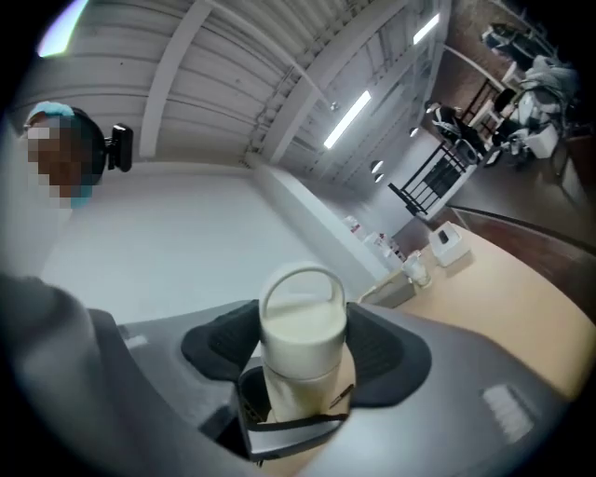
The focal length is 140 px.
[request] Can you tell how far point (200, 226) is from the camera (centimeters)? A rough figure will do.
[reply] around 88 centimeters
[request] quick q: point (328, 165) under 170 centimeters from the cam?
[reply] no
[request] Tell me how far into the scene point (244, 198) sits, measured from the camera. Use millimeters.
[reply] around 1405 millimeters
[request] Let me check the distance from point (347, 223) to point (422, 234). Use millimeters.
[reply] around 2028 millimeters
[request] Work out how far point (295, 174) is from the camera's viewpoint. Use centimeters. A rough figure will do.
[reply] around 280 centimeters
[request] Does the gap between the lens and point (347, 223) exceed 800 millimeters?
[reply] yes
